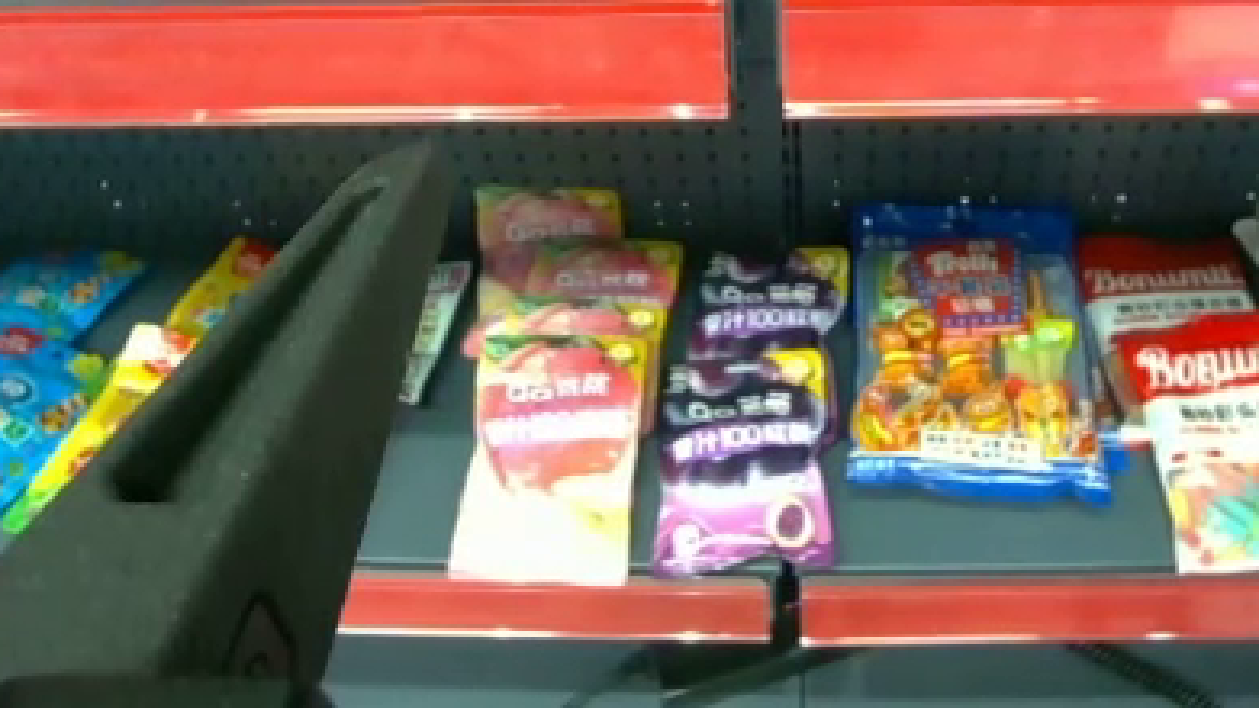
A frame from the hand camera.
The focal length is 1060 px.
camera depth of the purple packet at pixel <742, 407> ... 0.69 meters.
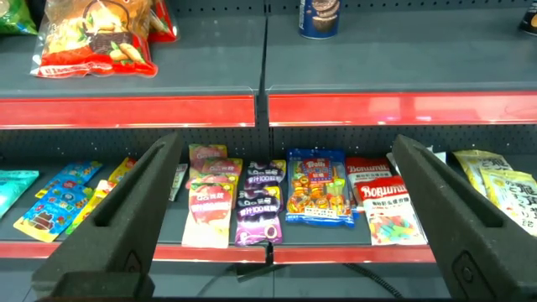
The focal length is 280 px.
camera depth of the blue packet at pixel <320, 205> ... 0.66 meters.
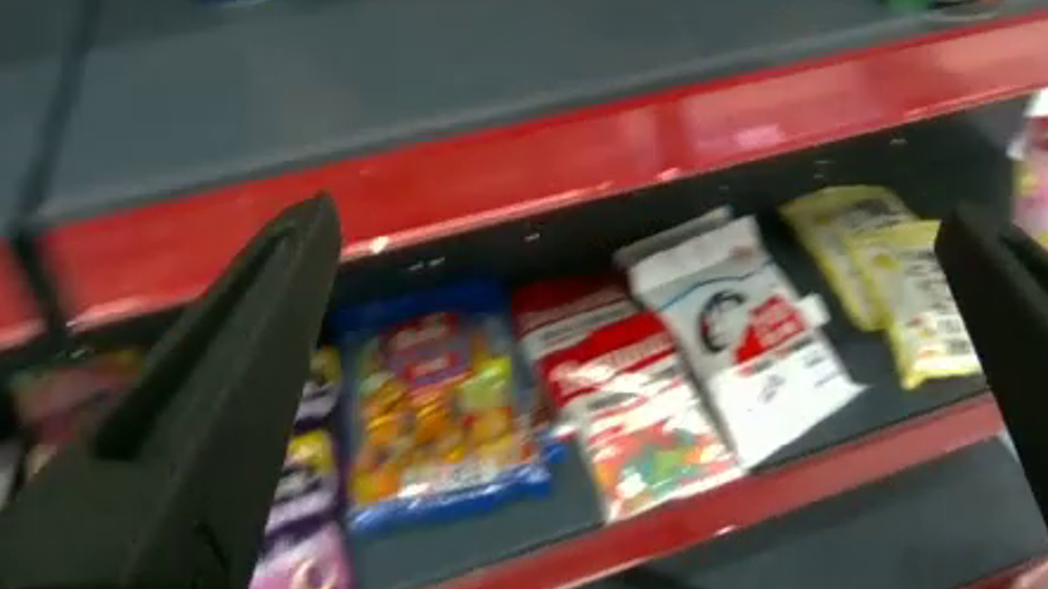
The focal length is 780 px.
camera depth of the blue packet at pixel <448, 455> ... 0.64 meters.
